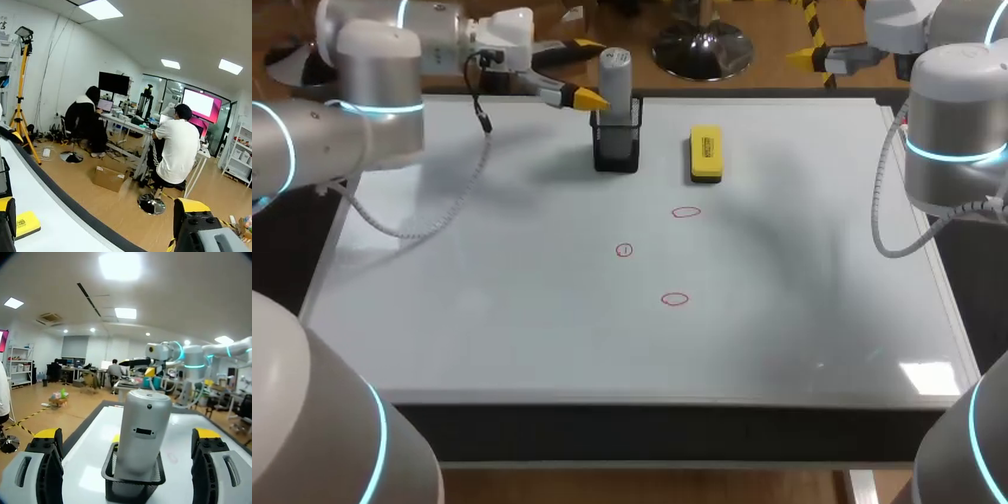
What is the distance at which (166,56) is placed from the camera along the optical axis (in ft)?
13.11

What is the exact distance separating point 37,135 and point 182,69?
4.98m

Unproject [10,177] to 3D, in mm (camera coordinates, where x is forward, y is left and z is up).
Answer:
(318, 368, -162)

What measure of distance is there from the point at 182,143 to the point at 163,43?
9.932 feet

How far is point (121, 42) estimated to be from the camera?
3.65m

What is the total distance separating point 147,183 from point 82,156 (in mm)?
1135

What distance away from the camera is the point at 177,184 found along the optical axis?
1342mm

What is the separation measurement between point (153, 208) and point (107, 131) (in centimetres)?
258.7

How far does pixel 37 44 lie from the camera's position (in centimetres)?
197.0

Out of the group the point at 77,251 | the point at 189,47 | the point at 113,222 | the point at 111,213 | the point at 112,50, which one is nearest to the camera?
the point at 77,251

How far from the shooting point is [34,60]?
6.724 feet

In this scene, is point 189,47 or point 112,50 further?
point 112,50

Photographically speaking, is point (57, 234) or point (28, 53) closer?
point (57, 234)

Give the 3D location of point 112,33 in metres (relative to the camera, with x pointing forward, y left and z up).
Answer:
(3.160, 0.216, 2.461)

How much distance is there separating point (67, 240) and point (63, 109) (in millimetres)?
3143

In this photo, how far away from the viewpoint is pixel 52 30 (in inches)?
83.57

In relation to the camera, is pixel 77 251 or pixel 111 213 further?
pixel 111 213

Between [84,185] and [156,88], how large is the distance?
17.190ft

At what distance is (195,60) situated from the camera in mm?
3444

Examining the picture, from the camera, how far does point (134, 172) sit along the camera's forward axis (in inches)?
83.77

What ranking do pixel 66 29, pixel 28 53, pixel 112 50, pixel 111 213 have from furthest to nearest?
pixel 112 50 → pixel 66 29 → pixel 28 53 → pixel 111 213

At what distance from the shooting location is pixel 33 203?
27.2cm

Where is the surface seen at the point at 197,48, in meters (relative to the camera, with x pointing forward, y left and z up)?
(2.778, -1.872, 1.892)
